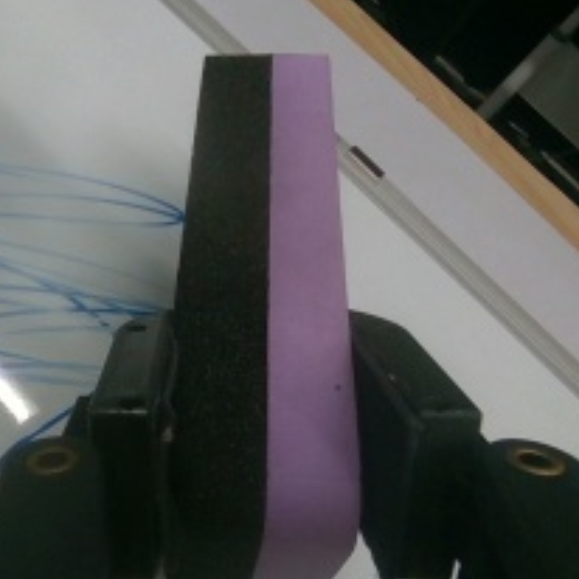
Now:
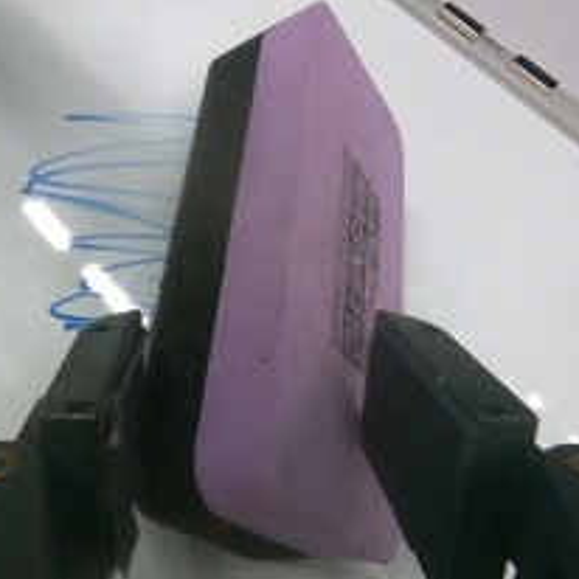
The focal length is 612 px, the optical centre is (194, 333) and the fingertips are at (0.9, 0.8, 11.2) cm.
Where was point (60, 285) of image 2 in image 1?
out of view
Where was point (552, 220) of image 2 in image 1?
[380, 291]
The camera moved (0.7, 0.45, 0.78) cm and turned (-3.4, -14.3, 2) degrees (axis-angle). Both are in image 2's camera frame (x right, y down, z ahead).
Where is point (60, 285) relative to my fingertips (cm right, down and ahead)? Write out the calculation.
Match in image 1: out of view, so can't triangulate
Estimated depth ≈ 14.9 cm
Right of the camera = (x - centre x) × depth / focal length = (60 - 194) × 14.9 / 612 = -3.3 cm
Down from the camera = (y - centre y) × depth / focal length = (285 - 333) × 14.9 / 612 = -1.2 cm
Offset = (right, down, depth) - fingertips = (-3.3, -1.2, 14.9) - (0.9, 0.8, 11.2) = (-4.2, -2.0, 3.7) cm
Between the fingers? no
